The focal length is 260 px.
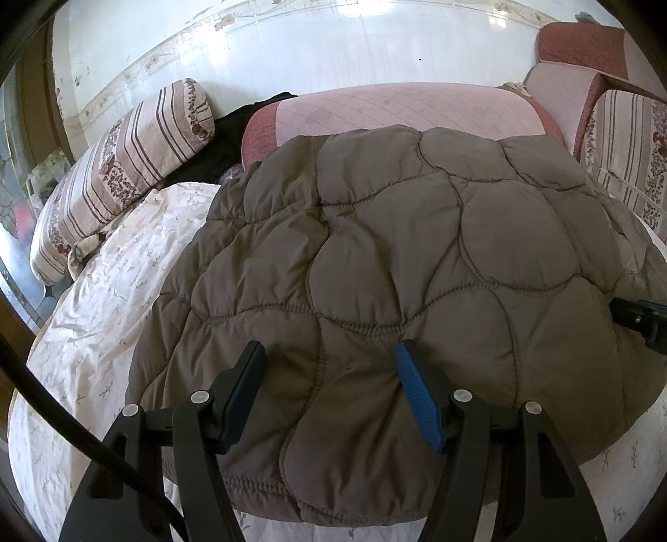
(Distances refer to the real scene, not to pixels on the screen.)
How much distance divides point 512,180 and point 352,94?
433mm

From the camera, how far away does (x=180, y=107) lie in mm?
397

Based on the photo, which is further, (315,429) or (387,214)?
(387,214)

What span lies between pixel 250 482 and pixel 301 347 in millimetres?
75

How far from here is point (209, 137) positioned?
487 mm

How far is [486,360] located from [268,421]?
0.333 ft

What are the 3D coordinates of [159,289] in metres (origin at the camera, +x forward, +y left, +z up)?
(0.304, 0.243, -0.015)

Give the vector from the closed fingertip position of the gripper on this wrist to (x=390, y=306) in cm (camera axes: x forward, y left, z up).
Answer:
(-0.3, -3.0, 2.1)

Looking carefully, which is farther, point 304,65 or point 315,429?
point 304,65

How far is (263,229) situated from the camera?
0.188 meters

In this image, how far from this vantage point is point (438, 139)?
0.625ft

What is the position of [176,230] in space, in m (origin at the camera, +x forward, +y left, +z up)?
(0.425, 0.299, 0.093)

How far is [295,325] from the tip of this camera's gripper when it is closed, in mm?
22

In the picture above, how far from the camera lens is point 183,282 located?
7.03 inches

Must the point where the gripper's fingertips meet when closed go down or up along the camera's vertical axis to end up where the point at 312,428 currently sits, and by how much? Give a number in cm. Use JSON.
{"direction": "down", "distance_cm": 3.1}

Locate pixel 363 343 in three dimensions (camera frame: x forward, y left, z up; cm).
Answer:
(12.1, -1.5, -3.1)

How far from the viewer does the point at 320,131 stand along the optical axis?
438 millimetres

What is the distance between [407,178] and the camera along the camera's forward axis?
172 millimetres

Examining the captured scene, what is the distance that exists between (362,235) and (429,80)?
2.414ft

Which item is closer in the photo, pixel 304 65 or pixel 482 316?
pixel 482 316

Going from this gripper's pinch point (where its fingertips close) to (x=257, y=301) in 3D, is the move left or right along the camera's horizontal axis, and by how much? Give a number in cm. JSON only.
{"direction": "left", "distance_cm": 4.4}

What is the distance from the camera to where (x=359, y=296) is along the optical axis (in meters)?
0.134

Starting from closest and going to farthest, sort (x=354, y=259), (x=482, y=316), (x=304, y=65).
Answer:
1. (x=482, y=316)
2. (x=354, y=259)
3. (x=304, y=65)

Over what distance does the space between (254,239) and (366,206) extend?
3.37 inches

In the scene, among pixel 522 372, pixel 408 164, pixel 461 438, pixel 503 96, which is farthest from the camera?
pixel 503 96

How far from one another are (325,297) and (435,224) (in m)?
0.077

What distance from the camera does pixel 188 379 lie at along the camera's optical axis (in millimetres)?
124
